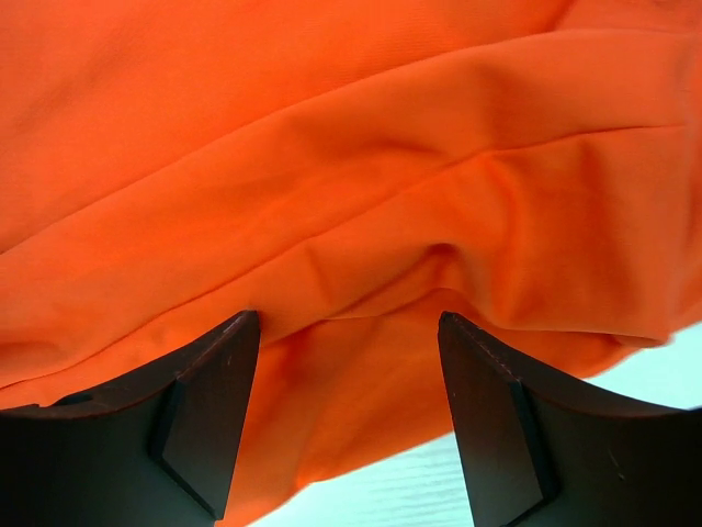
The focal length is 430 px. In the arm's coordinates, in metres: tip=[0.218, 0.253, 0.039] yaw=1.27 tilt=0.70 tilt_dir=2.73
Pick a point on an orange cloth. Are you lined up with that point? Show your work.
Orange cloth: pixel (347, 169)
Where the gripper would land if lowered vertically: (344, 309)
Offset right in the picture ≈ 0.003 m
Offset up in the picture ≈ 0.052 m
Picture right, in the arm's axes = (cos(yaw), sin(yaw)) = (cos(1.27), sin(1.27)) = (0.296, 0.955)
Picture up, in the arm's axes = (-sin(yaw), cos(yaw)) = (-0.955, 0.296)
Move = offset right × picture right + offset up × picture up = 0.003 × (0.296, 0.955) + 0.052 × (-0.955, 0.296) = (-0.049, 0.018) m
Goal = tip + move = (0.218, 0.253) + (-0.049, 0.018) = (0.169, 0.271) m
Distance to move = √((-0.049)² + 0.018²) = 0.052 m
Lined up (within 0.02 m)? 0.052 ≥ 0.02, so no
